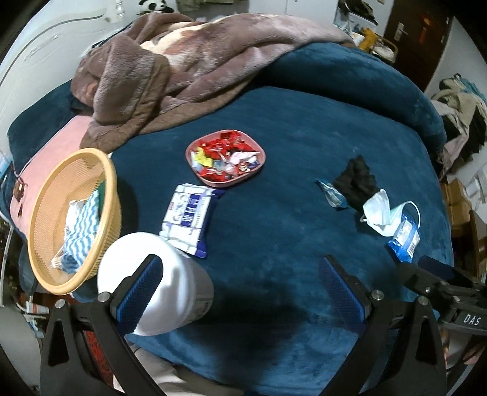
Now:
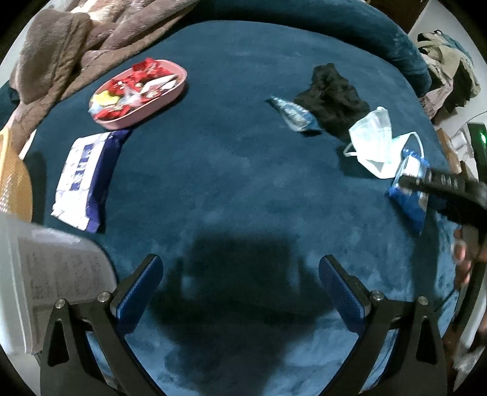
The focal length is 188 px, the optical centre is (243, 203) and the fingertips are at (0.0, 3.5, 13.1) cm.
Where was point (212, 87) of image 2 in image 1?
[278, 165]
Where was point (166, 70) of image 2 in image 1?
[249, 147]
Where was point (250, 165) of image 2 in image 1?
[304, 229]
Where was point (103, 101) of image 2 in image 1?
[202, 161]
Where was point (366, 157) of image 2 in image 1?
[373, 223]
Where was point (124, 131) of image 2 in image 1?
[221, 190]
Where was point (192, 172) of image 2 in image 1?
[271, 229]
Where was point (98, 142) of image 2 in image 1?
[205, 196]
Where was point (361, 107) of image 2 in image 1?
[374, 191]
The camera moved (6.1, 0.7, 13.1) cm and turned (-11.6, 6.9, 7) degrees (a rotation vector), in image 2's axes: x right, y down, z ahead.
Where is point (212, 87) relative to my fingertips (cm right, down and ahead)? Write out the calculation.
Match in image 1: (278, 165)
Lens distortion: too large to triangulate
Depth by eye ≈ 22.4 cm
Right of the camera ≈ -4.3 cm
Down from the camera ≈ -16.1 cm
From the fingertips = (right, down, depth) − fingertips = (-4.3, -16.1, 22.4) − (0.0, 3.5, 13.1) = (-4.3, -19.6, 9.3) cm
Would the fingertips close on that exact spot? no
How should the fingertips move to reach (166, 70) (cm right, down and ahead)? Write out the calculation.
Match in image 1: (249, 147)
Lens distortion: too large to triangulate
Depth by eye ≈ 20.5 cm
Right of the camera ≈ -11.1 cm
Down from the camera ≈ -19.2 cm
From the fingertips = (right, down, depth) − fingertips = (-11.1, -19.2, 20.5) − (0.0, 3.5, 13.1) = (-11.1, -22.7, 7.4) cm
Would the fingertips close on that exact spot? no
